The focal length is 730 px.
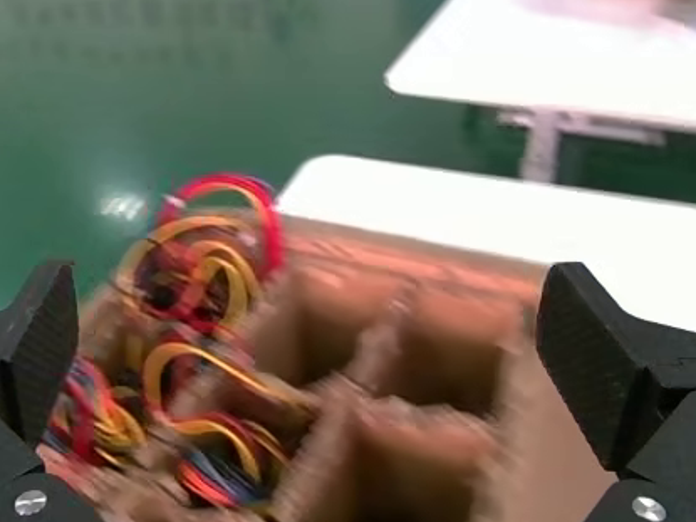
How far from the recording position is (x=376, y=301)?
1.618ft

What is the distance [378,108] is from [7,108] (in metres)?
1.45

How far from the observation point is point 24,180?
2.35 m

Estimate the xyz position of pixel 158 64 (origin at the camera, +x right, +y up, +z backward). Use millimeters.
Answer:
(-804, 831, -3011)

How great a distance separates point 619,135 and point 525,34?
3.075 feet

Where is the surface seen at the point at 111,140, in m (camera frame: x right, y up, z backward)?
(-0.847, 0.432, -2.533)

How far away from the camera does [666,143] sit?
2.30 meters

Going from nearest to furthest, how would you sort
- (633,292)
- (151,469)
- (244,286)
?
1. (151,469)
2. (244,286)
3. (633,292)

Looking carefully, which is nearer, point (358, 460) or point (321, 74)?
point (358, 460)

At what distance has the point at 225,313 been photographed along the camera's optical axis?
1.531ft

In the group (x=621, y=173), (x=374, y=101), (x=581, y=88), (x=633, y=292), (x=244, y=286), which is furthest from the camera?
(x=374, y=101)

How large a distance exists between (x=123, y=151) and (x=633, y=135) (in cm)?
165.4

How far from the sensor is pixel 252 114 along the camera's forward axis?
2658 mm

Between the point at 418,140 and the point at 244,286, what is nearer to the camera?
the point at 244,286

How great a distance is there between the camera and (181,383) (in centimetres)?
43.4

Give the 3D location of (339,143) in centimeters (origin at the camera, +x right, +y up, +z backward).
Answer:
(-3.4, 39.9, -249.0)

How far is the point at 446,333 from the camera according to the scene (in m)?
0.48

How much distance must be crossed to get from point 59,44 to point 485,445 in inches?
130.68

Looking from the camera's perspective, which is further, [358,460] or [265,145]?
[265,145]

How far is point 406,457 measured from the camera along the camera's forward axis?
1.350 ft

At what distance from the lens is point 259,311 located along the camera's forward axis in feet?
1.51

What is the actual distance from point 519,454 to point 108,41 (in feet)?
10.73

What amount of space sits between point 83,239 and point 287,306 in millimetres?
1781
